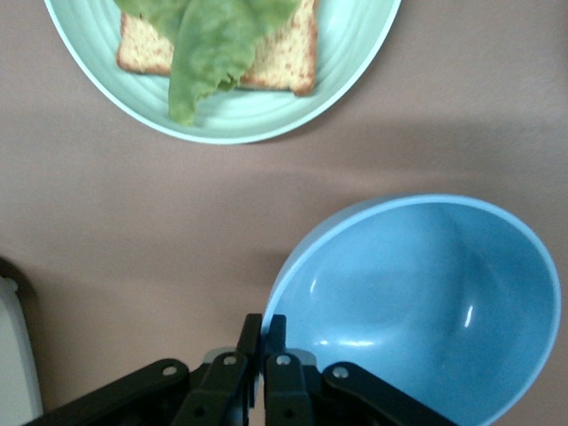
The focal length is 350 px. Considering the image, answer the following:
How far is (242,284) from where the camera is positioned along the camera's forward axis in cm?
25.9

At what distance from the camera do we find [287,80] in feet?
0.625

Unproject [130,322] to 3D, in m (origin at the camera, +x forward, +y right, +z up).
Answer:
(0.279, -0.127, -0.086)

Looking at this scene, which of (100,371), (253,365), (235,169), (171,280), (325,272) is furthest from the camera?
(100,371)

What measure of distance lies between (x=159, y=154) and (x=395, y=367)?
20.1 centimetres

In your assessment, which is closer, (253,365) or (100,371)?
(253,365)

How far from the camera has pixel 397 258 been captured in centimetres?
18.3

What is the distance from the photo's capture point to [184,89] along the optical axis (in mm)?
191

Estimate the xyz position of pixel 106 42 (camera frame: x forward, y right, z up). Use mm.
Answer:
(206, -109, 105)

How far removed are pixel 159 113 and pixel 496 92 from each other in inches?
8.09

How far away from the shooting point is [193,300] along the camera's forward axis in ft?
0.877

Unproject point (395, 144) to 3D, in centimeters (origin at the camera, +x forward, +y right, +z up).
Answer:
(22.0, 7.0, 4.7)

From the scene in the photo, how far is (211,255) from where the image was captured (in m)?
0.255

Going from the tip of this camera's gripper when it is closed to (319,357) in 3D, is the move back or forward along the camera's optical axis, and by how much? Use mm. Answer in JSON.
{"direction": "forward", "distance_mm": 25}

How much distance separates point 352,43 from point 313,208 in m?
0.103

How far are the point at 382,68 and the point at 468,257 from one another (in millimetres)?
121

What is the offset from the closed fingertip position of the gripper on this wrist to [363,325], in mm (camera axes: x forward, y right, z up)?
(33, 54, 0)

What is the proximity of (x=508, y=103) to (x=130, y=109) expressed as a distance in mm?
227

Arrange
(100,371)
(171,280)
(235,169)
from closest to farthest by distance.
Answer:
(235,169) → (171,280) → (100,371)

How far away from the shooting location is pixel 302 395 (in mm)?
93

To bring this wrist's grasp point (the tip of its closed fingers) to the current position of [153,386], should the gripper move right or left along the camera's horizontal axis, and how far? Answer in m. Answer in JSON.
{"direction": "left", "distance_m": 0.030}

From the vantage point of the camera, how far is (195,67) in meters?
0.182

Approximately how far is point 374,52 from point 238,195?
4.84 inches

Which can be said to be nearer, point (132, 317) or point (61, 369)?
point (132, 317)

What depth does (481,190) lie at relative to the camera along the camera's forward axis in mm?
223

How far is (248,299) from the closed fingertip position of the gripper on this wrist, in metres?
0.100

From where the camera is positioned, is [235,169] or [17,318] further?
[17,318]
